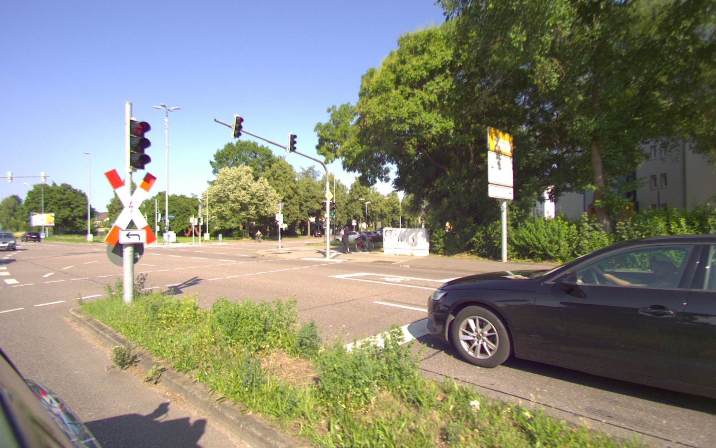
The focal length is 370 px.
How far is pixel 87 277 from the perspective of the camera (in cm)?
1202

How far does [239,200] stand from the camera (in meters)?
54.6

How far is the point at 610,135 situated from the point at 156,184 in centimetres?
1663

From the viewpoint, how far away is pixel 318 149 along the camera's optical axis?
111ft

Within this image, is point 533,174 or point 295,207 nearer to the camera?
point 533,174

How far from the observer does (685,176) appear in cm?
3145

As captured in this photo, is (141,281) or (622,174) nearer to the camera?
(141,281)

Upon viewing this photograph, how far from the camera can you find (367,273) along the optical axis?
46.0 feet

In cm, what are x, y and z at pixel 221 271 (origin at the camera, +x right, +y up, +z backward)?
(-497, -179, -1407)

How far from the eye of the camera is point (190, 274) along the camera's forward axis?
41.8 feet

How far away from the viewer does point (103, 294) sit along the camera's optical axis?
27.7 feet

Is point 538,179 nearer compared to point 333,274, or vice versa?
point 333,274

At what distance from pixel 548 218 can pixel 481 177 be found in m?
4.17

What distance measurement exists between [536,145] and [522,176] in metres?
2.57

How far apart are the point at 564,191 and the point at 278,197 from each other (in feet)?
158

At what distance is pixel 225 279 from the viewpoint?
1136 centimetres

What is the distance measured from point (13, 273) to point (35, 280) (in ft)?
11.0

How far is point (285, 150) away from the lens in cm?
1777

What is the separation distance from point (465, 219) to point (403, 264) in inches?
160

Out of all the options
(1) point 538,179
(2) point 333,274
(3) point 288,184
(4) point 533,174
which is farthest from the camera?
(3) point 288,184

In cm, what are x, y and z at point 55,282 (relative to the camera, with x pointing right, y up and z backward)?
(-867, -168, -1084)

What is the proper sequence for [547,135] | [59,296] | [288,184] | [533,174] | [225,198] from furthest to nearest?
[288,184]
[225,198]
[547,135]
[533,174]
[59,296]

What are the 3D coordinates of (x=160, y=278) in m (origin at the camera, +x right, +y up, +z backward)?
(-5.91, -1.67, -11.46)
